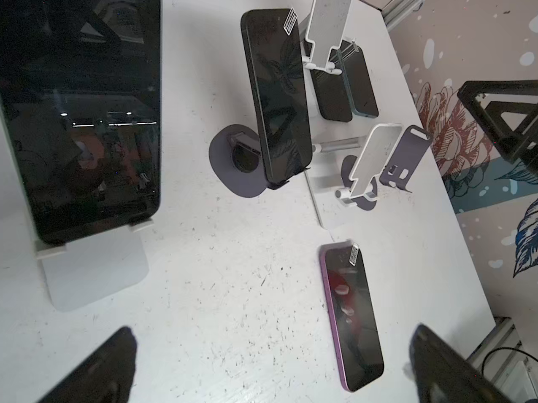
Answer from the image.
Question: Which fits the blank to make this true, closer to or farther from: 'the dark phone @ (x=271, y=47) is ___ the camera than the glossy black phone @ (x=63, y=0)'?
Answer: Farther from

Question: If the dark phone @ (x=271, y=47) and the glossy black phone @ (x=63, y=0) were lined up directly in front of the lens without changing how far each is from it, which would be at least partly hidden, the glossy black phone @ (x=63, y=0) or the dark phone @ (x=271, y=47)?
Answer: The dark phone

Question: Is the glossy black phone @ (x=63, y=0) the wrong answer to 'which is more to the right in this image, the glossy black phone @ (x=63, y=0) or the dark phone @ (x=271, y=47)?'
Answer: Yes

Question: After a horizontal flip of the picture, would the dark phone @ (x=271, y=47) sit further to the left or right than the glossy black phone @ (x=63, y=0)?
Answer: Left

